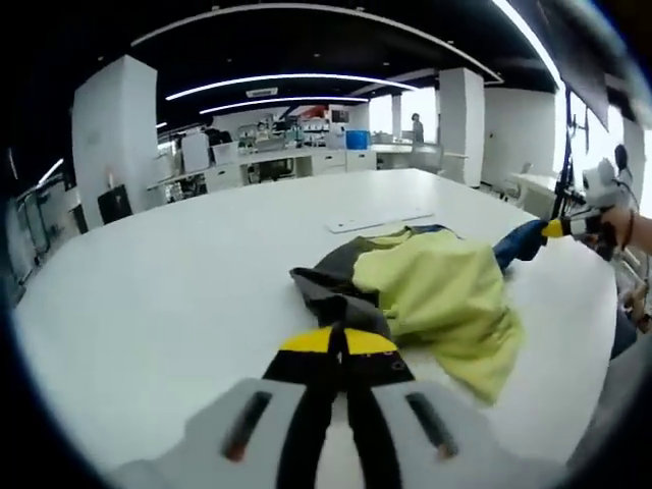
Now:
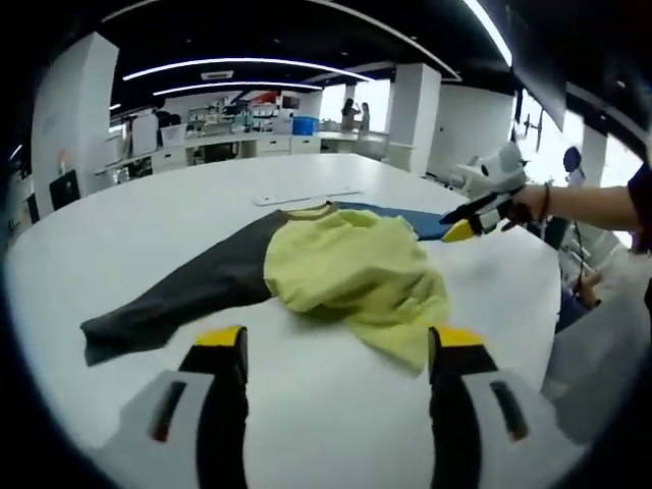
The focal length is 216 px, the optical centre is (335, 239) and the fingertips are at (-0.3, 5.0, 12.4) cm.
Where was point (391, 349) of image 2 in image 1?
[473, 380]
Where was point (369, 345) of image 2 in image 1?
[453, 376]
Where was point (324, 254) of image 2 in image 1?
[413, 286]
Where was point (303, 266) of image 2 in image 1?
[392, 295]
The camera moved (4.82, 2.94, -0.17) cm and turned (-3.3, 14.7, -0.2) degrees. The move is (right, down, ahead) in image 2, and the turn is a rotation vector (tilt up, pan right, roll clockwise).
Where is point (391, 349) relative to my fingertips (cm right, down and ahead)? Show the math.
In image 1: (473, 380)
Lens distortion: too large to triangulate
Depth by eye ≈ 18.8 cm
Right of the camera ≈ 5.5 cm
Down from the camera ≈ 10.8 cm
From the fingertips = (right, down, depth) - fingertips = (5.5, 10.8, 18.8) - (-0.3, 5.0, 12.4) = (5.8, 5.8, 6.4) cm
Would closing now pinch that exact spot? no
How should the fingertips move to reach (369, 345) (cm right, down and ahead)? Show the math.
In image 1: (453, 376)
Lens distortion: too large to triangulate
Depth by eye ≈ 19.4 cm
Right of the camera ≈ 3.3 cm
Down from the camera ≈ 10.5 cm
From the fingertips = (right, down, depth) - fingertips = (3.3, 10.5, 19.4) - (-0.3, 5.0, 12.4) = (3.6, 5.5, 7.0) cm
Would closing now pinch that exact spot? no
